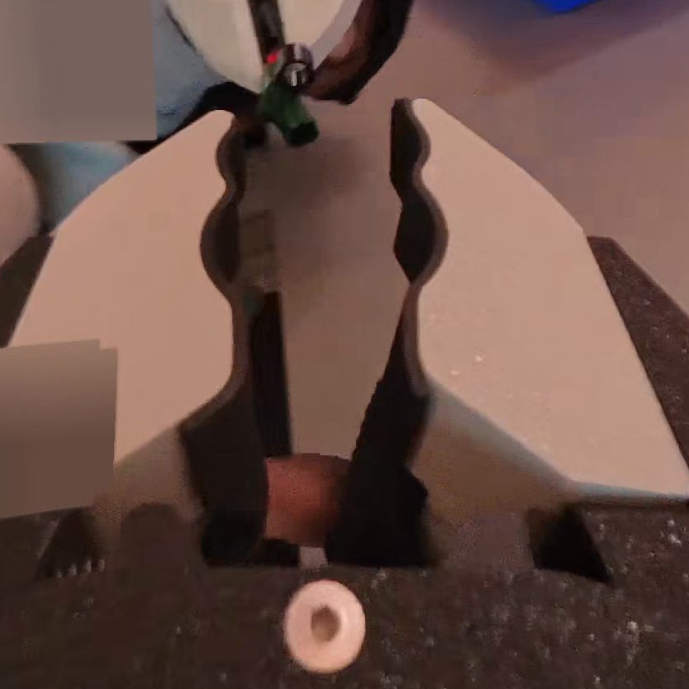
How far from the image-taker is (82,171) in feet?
0.937

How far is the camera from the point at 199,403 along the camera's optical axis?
7.3 centimetres

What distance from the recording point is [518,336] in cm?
8.1

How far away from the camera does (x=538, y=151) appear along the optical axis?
0.264m

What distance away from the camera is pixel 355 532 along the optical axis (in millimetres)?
193

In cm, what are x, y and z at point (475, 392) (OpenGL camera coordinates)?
(1.4, -0.4, -7.5)

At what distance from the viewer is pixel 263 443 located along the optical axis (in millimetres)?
232

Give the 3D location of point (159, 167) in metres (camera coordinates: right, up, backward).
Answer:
(-0.030, 0.029, -0.101)

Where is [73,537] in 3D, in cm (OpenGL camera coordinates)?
(-2.5, -1.6, -6.8)

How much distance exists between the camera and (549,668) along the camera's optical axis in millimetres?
55

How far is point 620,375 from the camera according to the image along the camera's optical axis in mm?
77

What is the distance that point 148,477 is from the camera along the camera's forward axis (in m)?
0.070
